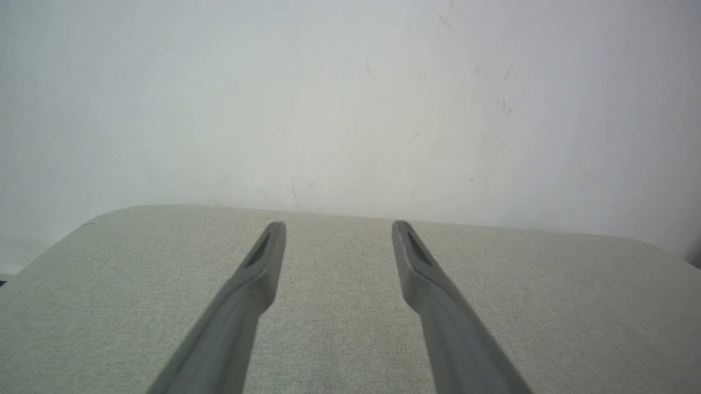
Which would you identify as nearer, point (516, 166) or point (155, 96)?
point (155, 96)

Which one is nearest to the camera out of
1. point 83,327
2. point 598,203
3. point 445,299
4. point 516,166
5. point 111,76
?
point 445,299

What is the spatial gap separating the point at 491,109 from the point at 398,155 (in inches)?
7.98

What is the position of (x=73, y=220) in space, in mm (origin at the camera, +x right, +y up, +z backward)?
(-589, -64, -555)

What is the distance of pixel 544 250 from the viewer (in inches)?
16.52

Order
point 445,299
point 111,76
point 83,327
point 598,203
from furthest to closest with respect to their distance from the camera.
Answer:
point 598,203, point 111,76, point 83,327, point 445,299

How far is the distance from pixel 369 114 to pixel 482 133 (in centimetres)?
23.9

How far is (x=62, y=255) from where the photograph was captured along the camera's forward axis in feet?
0.98

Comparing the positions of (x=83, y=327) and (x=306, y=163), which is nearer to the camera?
(x=83, y=327)

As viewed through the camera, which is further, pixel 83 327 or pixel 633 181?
pixel 633 181

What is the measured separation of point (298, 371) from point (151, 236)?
26.1cm

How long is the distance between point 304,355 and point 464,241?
0.960 ft

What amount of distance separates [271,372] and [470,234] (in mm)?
353

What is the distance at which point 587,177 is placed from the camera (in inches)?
24.90

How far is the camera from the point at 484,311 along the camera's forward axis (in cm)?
27.4

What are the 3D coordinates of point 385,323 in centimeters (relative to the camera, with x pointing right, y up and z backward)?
(3.3, -12.1, -24.6)

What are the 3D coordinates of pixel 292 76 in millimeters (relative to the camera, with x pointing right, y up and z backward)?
(-100, 200, -473)

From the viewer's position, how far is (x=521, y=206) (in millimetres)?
652

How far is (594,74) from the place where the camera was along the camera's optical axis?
0.52 metres

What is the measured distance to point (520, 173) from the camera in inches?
23.96

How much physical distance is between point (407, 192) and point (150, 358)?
0.51m

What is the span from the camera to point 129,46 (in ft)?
1.40

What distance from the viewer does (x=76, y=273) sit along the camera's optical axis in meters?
0.27
